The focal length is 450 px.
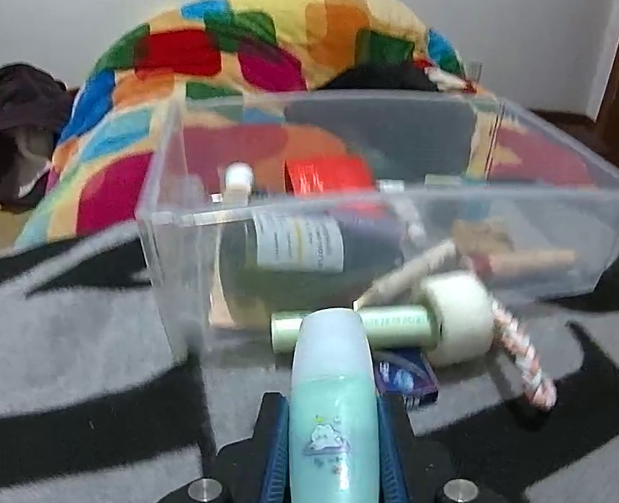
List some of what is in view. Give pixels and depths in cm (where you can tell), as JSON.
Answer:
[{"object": "blue packet", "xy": [408, 380], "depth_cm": 17.8}, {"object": "white tape roll", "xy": [458, 320], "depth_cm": 17.4}, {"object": "mint-green bottle", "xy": [334, 444], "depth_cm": 10.6}, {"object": "green tube", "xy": [391, 323], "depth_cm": 18.6}, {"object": "clear plastic bin", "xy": [589, 189]}, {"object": "pink-white twisted rope", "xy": [522, 359]}]

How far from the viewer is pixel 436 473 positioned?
0.08 metres

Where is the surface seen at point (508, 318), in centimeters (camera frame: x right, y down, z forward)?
(8.5, 2.7, 17.4)

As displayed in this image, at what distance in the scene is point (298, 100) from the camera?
0.969 ft

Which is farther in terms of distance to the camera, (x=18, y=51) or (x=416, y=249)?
(x=18, y=51)

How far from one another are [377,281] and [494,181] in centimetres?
21.2

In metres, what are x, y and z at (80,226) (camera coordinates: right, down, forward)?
(-0.229, -0.029, 0.404)

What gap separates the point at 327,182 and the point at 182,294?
14.2 cm

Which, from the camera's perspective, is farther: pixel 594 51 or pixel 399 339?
pixel 594 51

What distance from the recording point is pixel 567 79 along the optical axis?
6.619 ft

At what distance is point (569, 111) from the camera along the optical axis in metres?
2.16

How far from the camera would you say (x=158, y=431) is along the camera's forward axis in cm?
16.2

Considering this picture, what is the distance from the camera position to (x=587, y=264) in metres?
0.22

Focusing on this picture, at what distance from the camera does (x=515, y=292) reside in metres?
0.22

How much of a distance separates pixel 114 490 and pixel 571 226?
24.2 centimetres

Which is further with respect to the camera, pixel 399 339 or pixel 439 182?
pixel 439 182

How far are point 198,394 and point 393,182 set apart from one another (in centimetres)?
23.0

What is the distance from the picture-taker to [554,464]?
0.14 meters
